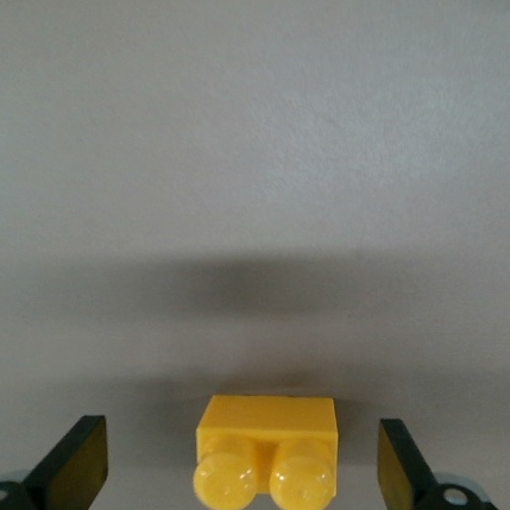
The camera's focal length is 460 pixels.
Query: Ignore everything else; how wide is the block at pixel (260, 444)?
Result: 2.4 in
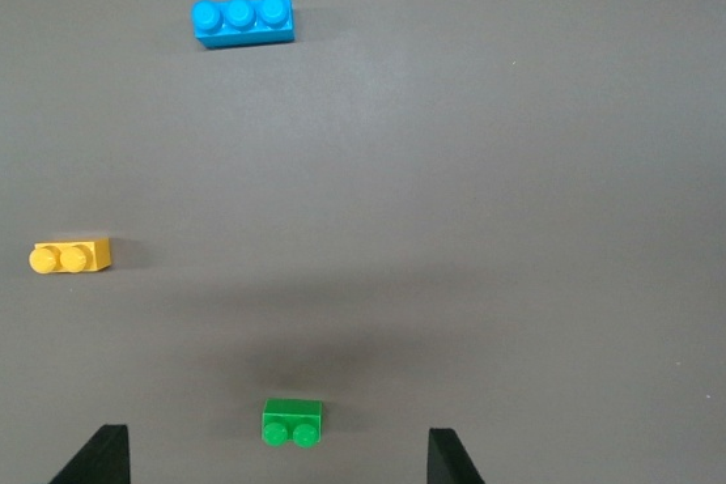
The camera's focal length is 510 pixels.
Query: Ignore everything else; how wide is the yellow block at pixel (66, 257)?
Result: 1.3 in
